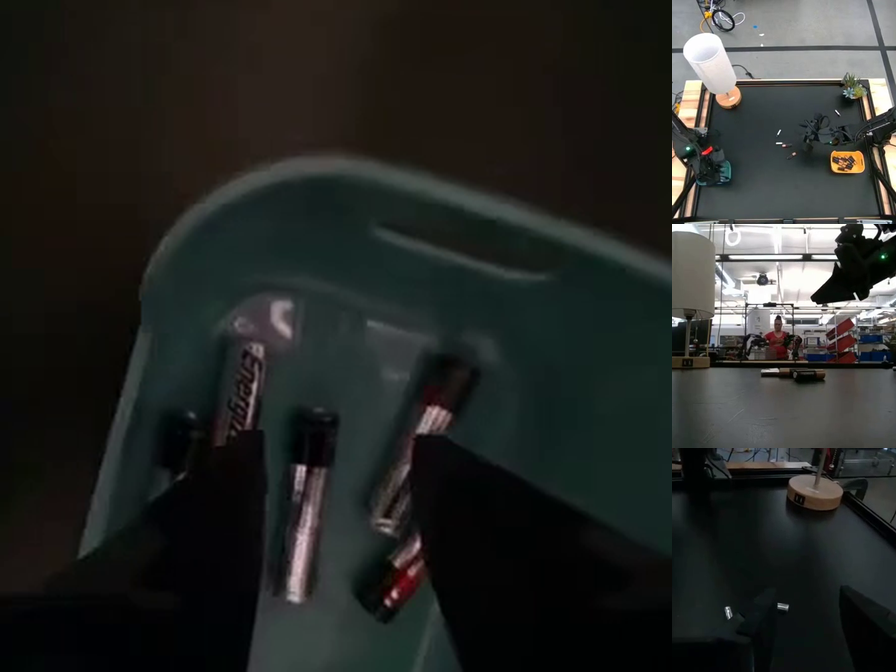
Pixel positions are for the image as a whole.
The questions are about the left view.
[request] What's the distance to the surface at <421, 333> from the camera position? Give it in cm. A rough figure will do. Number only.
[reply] 16
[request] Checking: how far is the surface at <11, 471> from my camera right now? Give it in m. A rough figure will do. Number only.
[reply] 0.14
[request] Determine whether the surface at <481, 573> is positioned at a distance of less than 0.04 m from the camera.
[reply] Nope.
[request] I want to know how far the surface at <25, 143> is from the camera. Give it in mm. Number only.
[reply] 141
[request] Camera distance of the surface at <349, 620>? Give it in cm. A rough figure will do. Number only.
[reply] 16
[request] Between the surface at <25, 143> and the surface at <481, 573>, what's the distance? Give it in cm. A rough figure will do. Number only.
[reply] 13
